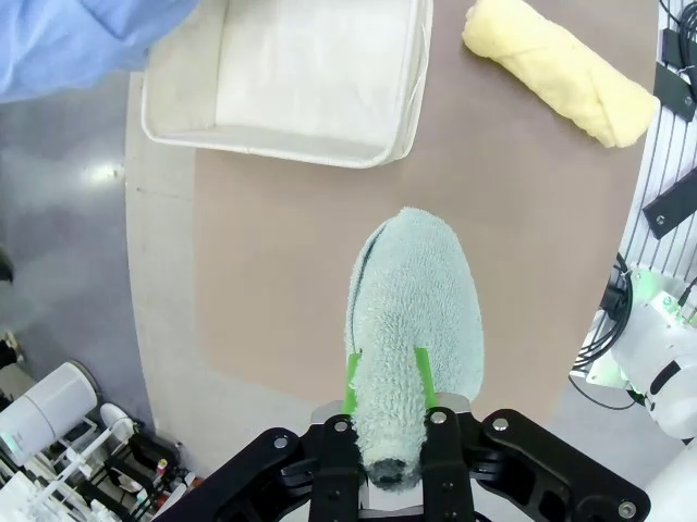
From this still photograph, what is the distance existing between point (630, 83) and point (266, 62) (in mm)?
433

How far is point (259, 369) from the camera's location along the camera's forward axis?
63.9 centimetres

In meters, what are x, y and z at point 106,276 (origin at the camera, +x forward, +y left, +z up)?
(1.940, 1.350, -0.067)

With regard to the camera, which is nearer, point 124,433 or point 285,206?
point 285,206

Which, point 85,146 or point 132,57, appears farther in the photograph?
point 85,146

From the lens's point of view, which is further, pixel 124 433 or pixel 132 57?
pixel 124 433

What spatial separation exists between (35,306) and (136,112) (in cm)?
193.1

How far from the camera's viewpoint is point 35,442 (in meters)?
1.784

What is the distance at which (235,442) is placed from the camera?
2059 mm

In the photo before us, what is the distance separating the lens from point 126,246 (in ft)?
5.918

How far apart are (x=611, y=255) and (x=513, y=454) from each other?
452mm

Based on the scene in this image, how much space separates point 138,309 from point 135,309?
31 millimetres

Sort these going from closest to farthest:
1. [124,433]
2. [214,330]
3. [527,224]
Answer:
[527,224]
[214,330]
[124,433]

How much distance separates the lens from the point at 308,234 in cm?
52.9

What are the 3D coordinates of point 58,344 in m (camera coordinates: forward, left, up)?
(2.385, 2.178, -0.601)

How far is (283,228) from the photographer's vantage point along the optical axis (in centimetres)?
53.7

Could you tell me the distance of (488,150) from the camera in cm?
43.1

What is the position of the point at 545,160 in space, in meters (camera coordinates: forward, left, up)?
(0.415, -0.236, 0.124)

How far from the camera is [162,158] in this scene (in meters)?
1.550

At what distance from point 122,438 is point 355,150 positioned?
2.841 meters

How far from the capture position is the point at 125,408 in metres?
2.349

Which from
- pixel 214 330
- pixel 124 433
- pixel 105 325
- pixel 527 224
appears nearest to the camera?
pixel 527 224

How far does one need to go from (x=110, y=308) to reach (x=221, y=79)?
6.623 feet
